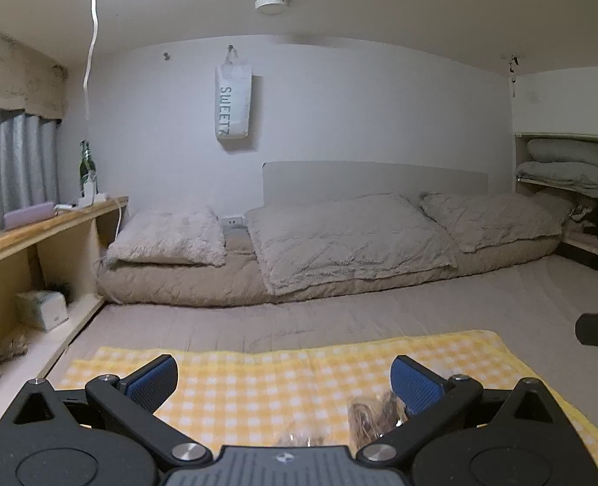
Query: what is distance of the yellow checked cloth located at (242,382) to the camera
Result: About 57.6 cm
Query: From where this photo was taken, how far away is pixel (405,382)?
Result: About 12.0 cm
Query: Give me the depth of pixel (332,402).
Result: About 51.9 cm
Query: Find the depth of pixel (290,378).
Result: About 58.7 cm
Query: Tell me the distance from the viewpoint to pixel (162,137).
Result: About 116.5 cm
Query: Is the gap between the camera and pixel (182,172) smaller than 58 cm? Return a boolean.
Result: False
